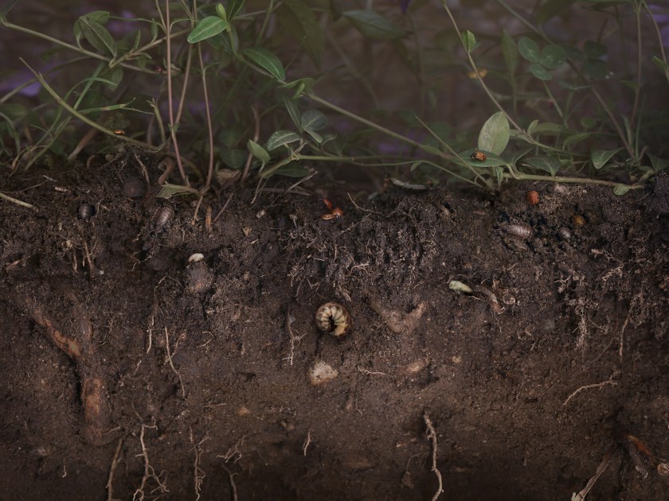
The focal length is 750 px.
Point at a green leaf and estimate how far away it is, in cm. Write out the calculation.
Pixel: (373, 25)
Opposite edges: (343, 13), (403, 36)
Apparent size = √((403 − 343)² + (36 − 13)²) = 64 px
Actual size ≈ 3.0 cm
Depth = focal length × actual size ÷ apparent size = 750 × 3.0 ÷ 64 = 35.2 cm
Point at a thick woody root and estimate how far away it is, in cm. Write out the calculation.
Pixel: (82, 369)
Opposite edges: (31, 300), (101, 440)
Apparent size = √((101 − 31)² + (440 − 300)²) = 157 px
Actual size ≈ 6.5 cm
Depth = focal length × actual size ÷ apparent size = 750 × 6.5 ÷ 157 = 31.1 cm
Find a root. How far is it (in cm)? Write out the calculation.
Pixel: (172, 363)
Opposite edges: (165, 328), (185, 399)
Apparent size = √((185 − 165)² + (399 − 328)²) = 74 px
Actual size ≈ 3.0 cm
Depth = focal length × actual size ÷ apparent size = 750 × 3.0 ÷ 74 = 30.4 cm
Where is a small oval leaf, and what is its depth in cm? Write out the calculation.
Pixel: (266, 61)
Opposite edges: (244, 48), (285, 75)
Apparent size = √((285 − 244)² + (75 − 48)²) = 49 px
Actual size ≈ 1.9 cm
Depth = focal length × actual size ÷ apparent size = 750 × 1.9 ÷ 49 = 29.1 cm
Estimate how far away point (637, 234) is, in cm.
30.1
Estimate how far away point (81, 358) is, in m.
0.31
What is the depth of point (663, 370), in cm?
31.4
